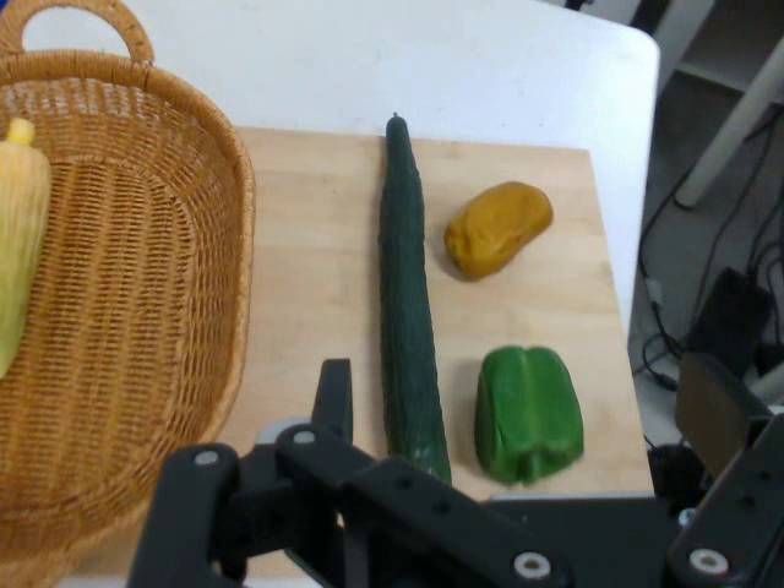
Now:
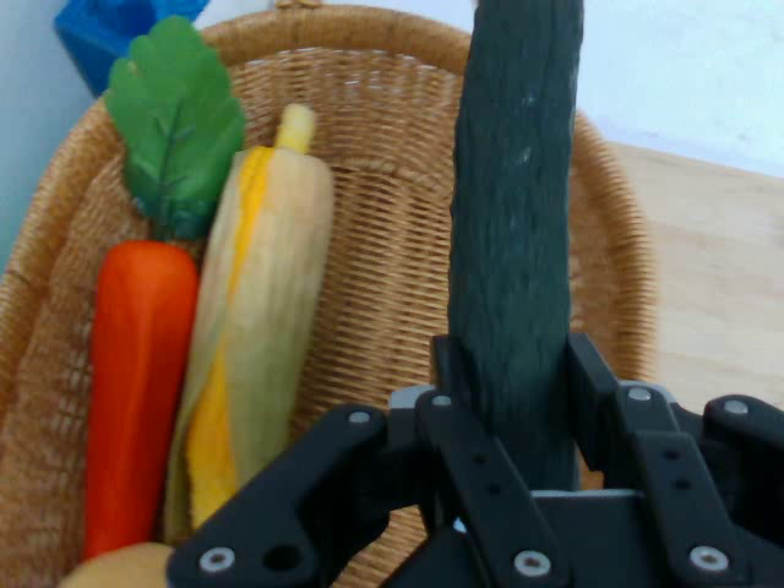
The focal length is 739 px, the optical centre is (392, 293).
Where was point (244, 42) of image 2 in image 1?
out of view
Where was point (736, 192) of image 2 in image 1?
[346, 151]
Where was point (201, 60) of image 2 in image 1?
out of view
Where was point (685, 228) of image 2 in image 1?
[313, 175]
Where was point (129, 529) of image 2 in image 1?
out of view
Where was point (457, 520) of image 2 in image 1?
on the gripper
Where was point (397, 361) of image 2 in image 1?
[111, 276]
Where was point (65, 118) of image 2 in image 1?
out of view
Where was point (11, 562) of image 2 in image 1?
out of view
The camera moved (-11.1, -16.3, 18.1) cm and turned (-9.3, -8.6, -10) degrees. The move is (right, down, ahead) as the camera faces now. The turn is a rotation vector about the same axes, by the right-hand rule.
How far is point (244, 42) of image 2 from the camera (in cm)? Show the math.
In image 1: out of view, so can't triangulate
Depth ≈ 35.3 cm
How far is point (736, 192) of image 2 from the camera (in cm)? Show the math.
In image 1: (346, 151)
Lens distortion: small
Without the rotation = (346, 151) rotated by (9.3, 8.6, 10) degrees = (495, 25)
Shift in x = 495 - 736 = -241 px
Pixels from centre = 495 - 392 = 103 px
Depth = (focal length · move right - pixels from centre · move ahead) / shift = (739 · (-11.1) - 103 · 18.1) / (-241) = (-8202.9 - 1864.3) / (-241) = -10067.2 / (-241) = 41.8 cm
